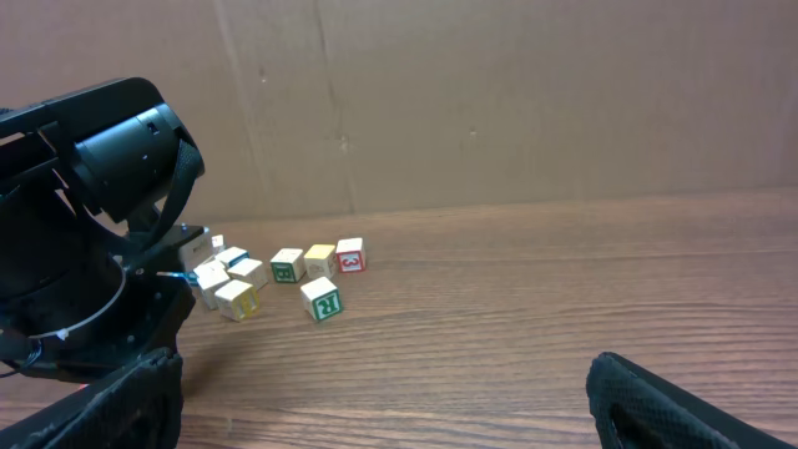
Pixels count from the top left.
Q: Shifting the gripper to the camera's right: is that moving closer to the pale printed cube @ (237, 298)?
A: No.
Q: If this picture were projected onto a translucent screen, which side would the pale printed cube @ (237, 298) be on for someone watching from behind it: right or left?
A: Right.
